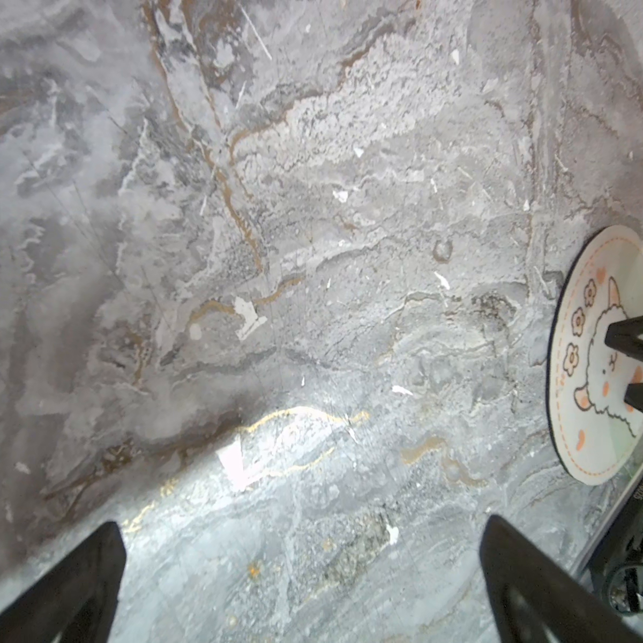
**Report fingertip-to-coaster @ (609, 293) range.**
Approx. 28.6 centimetres.

